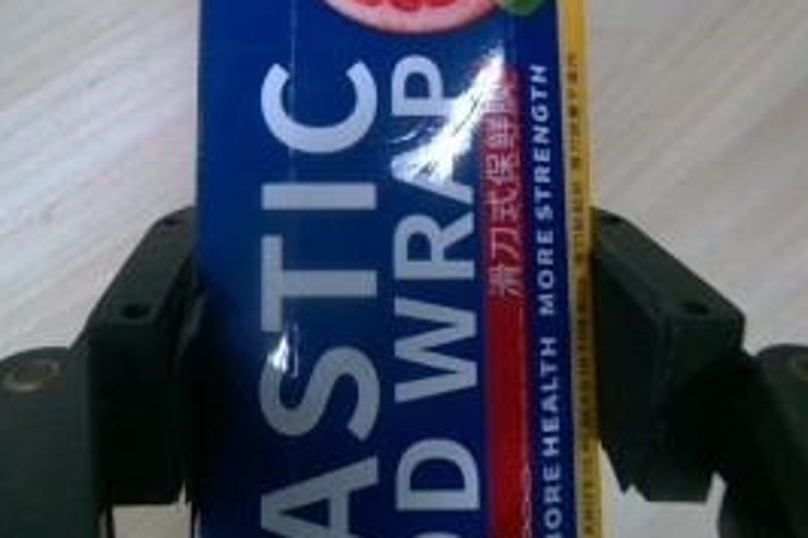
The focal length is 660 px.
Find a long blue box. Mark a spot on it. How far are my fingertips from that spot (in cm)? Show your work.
Where the fingertips would meet: pixel (378, 253), depth: about 11.4 cm
Long blue box: pixel (384, 223), depth: about 8.7 cm
Ahead = object depth - fingertip depth = 8.7 - 11.4 = -2.7 cm
Right of the fingertips: about -0.1 cm
Down from the fingertips: about -0.6 cm
Straight-line distance = sqrt(ahead^2 + right^2 + down^2) = sqrt((-2.7)^2 + (-0.1)^2 + (-0.6)^2) = 2.8 cm
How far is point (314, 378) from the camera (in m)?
0.084
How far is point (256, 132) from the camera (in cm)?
8.8
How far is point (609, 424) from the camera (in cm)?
8.4
